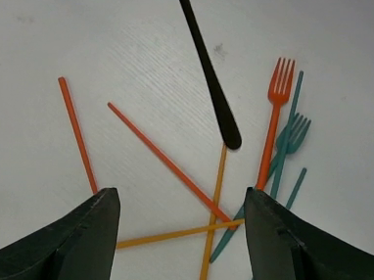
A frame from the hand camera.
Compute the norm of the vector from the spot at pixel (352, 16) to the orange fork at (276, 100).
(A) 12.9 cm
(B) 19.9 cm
A
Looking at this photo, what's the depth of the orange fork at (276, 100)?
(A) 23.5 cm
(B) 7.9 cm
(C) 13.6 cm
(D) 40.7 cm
D
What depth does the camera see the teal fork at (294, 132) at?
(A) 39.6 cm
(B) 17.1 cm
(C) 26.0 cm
A
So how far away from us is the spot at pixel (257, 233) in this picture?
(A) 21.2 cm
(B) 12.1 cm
B
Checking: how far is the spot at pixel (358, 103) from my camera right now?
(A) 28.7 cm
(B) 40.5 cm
B
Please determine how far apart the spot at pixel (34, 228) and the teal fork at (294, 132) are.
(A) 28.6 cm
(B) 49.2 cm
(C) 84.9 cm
A
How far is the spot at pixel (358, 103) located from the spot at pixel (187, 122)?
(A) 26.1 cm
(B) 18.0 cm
B
